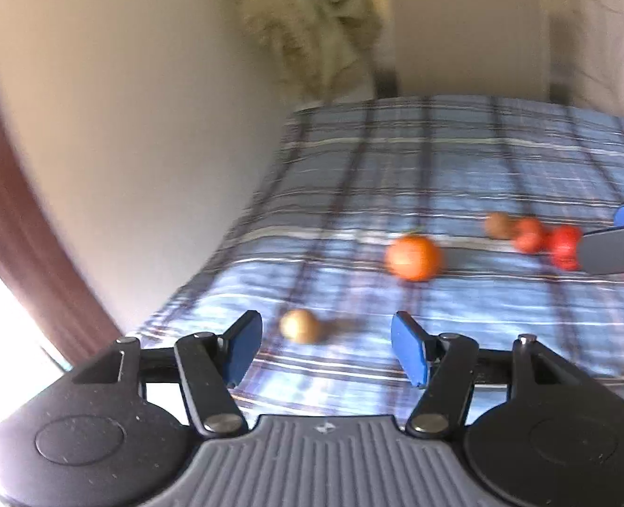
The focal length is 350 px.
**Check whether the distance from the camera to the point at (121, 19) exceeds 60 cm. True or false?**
false

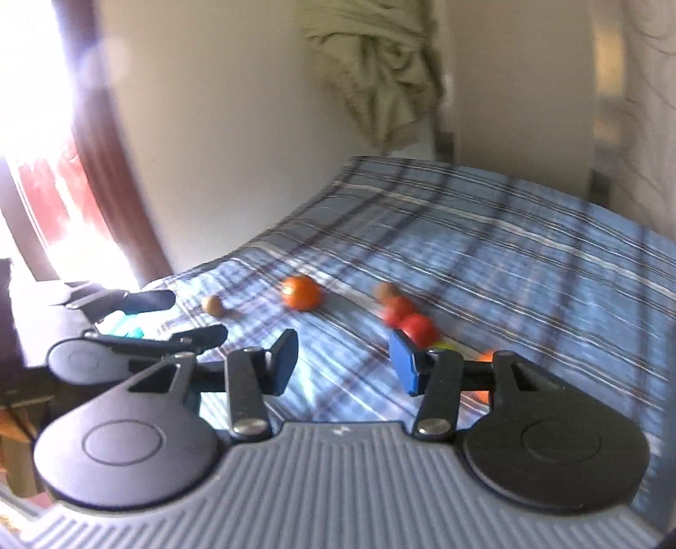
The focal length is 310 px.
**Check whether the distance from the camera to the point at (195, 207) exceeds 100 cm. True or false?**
false

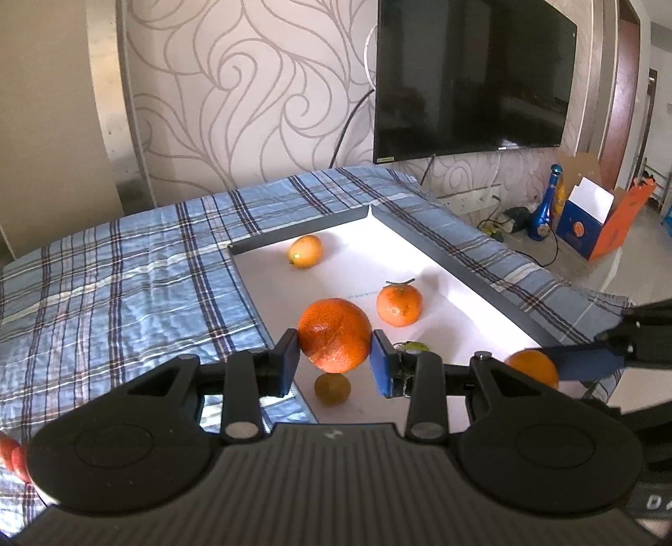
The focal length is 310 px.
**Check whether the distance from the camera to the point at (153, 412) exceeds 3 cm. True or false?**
true

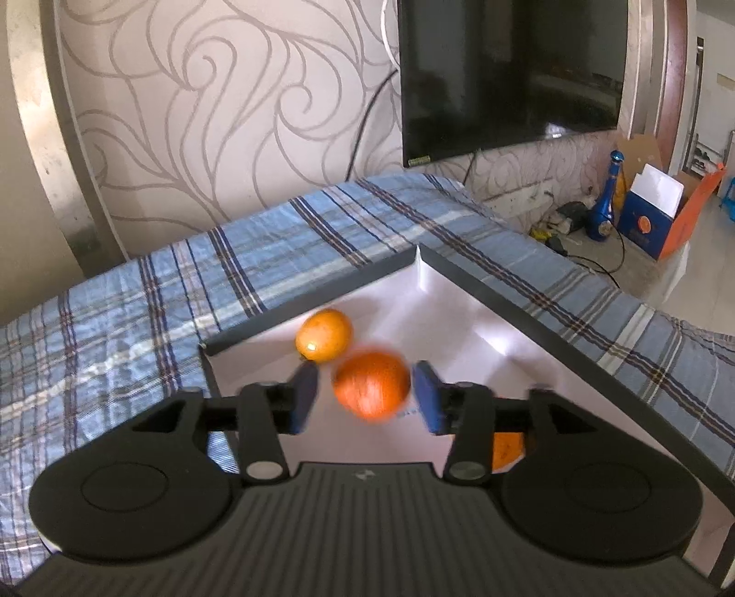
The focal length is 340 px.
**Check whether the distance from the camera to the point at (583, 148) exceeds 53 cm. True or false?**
true

